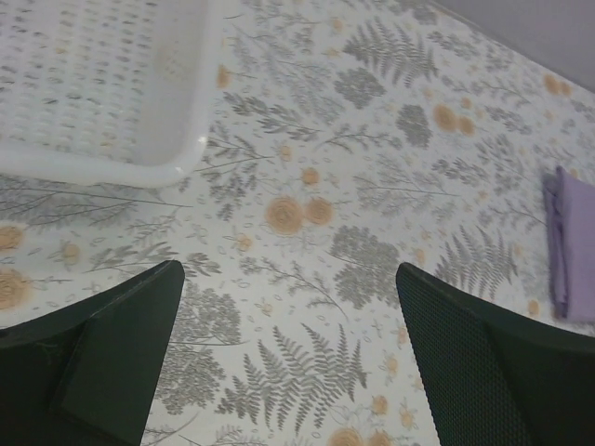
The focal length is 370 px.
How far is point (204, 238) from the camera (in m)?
0.336
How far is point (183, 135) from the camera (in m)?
0.244
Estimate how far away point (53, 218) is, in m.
0.289
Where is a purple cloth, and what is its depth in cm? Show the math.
Pixel: (569, 195)
Opposite edges: (569, 175), (569, 320)
Size in pixels = 320 - 175 = 145 px
Physical size: about 22.6 cm
Distance = focal length * physical size / size in pixels = 370 * 22.6 / 145 = 57.7 cm
